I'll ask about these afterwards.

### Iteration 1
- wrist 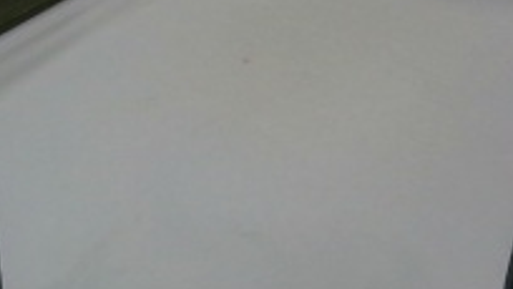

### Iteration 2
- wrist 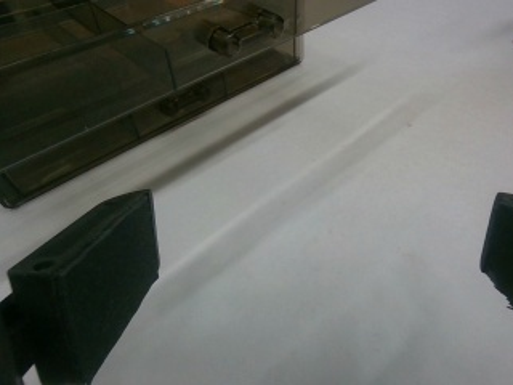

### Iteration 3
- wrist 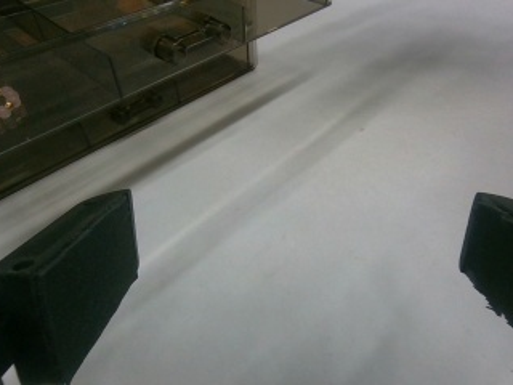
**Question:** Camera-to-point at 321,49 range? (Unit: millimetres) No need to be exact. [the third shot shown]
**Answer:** 330 millimeters

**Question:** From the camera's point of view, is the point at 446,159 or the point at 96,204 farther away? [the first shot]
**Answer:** The point at 446,159

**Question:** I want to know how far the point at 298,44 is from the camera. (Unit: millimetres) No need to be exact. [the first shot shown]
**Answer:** 277 millimeters

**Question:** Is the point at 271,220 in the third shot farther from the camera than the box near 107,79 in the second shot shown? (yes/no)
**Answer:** Yes

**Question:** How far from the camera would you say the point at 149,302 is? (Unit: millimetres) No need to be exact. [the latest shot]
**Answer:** 156 millimeters

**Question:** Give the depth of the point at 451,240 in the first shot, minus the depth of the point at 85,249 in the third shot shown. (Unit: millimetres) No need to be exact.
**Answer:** 115 millimeters

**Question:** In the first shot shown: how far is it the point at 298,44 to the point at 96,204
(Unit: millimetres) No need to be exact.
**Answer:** 137 millimeters

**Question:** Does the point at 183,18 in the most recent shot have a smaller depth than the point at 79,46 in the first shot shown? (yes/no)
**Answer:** Yes

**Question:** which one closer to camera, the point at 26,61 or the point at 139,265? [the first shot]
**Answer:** The point at 139,265

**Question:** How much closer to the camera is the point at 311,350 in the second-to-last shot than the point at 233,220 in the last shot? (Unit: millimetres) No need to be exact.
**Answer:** 50 millimeters

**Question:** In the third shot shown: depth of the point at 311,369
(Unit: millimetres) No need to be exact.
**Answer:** 134 millimeters

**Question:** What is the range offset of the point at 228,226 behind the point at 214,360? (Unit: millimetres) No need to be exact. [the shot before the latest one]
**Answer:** 45 millimeters

